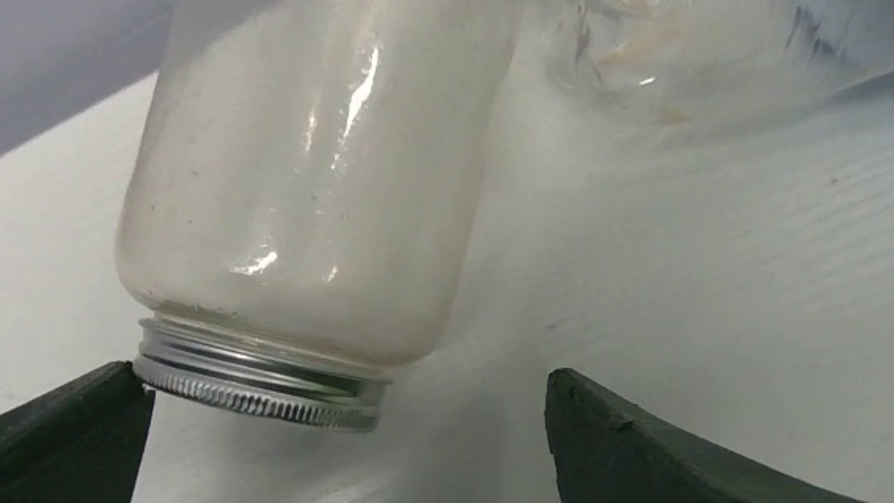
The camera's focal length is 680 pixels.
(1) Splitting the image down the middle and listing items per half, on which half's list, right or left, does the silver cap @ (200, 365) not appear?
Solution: Right.
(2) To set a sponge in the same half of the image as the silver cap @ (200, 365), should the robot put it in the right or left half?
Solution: Left.
